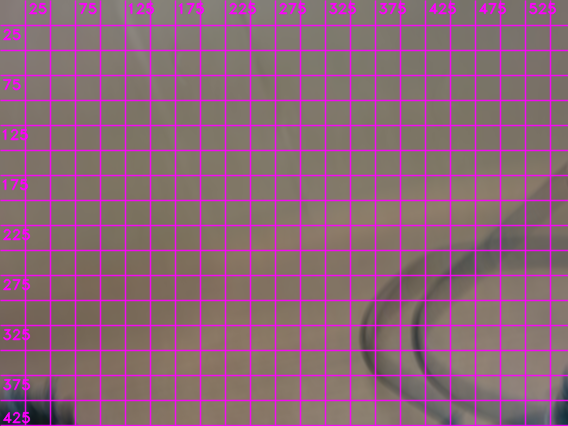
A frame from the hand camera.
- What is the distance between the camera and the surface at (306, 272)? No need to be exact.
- Looks like 53 cm.
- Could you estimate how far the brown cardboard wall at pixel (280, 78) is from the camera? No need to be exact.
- The brown cardboard wall at pixel (280, 78) sits about 60 cm away.
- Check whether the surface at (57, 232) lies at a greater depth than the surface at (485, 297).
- Yes
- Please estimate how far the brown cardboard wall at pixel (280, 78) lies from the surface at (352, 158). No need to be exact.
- Estimated: 13 cm.
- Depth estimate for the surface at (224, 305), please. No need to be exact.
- Estimated at 53 cm.
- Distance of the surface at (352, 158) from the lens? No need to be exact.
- It's 62 cm away.
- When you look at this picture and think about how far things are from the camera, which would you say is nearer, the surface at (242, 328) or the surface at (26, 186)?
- The surface at (242, 328) is closer.
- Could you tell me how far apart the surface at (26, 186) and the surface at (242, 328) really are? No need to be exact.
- About 44 cm apart.
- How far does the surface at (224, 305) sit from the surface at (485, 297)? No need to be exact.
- Estimated: 26 cm.
